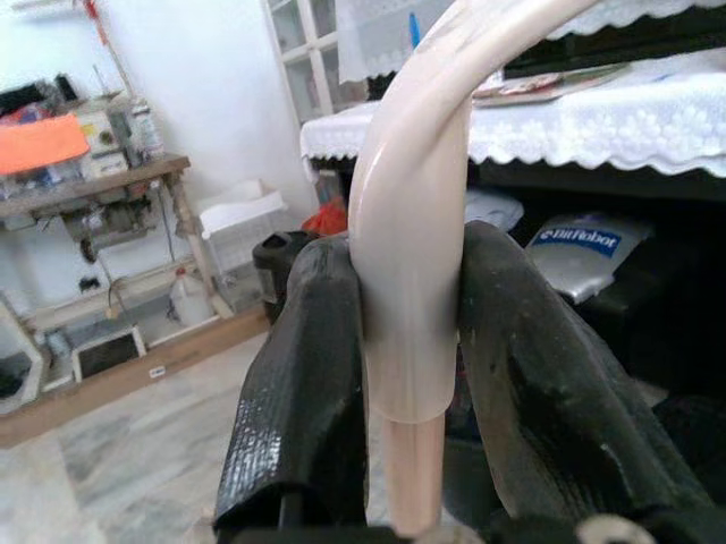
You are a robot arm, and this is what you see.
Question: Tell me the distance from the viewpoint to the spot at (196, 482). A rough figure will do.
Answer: 116 cm

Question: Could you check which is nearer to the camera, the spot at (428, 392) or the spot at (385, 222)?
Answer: The spot at (385, 222)

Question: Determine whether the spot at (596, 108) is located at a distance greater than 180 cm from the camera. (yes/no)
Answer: No

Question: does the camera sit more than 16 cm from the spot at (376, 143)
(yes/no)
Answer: No

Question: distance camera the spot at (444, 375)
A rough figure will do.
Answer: 10 cm

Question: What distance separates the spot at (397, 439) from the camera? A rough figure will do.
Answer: 11 cm

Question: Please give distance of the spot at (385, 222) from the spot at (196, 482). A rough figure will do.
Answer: 130 cm

